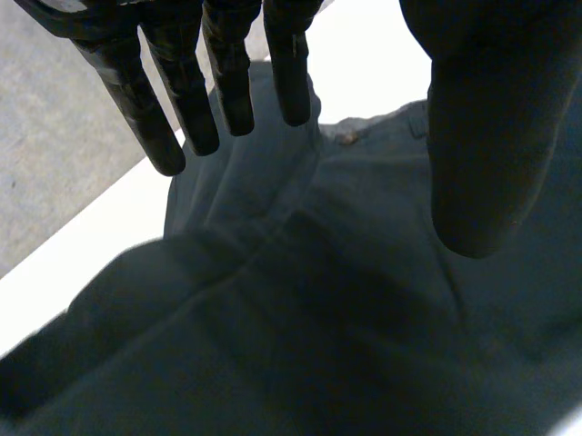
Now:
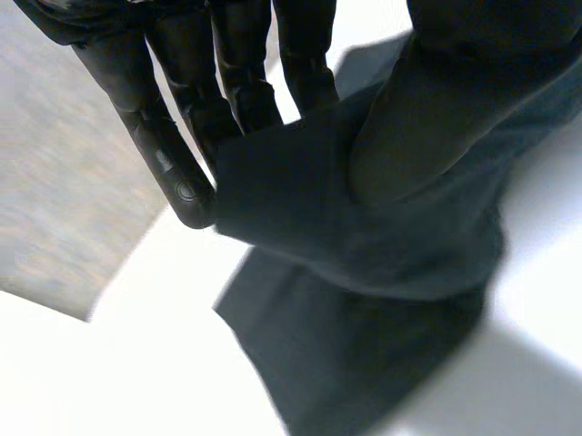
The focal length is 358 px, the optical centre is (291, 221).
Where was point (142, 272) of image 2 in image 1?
out of view
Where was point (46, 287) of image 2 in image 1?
out of view
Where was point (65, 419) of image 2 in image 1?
out of view
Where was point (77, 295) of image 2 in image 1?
out of view
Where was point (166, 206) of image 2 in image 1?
[25, 256]
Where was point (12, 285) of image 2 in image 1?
out of view
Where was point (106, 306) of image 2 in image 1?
out of view
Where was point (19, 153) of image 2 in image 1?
out of view
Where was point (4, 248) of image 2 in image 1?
out of view
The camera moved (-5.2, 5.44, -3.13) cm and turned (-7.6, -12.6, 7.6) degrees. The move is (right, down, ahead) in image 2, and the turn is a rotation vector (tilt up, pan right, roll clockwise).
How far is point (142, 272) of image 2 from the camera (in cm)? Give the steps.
Same point in image 1: out of view, so can't triangulate
Depth: about 63.1 cm
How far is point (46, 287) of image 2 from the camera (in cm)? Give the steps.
Same point in image 1: out of view, so can't triangulate
Depth: about 67.0 cm
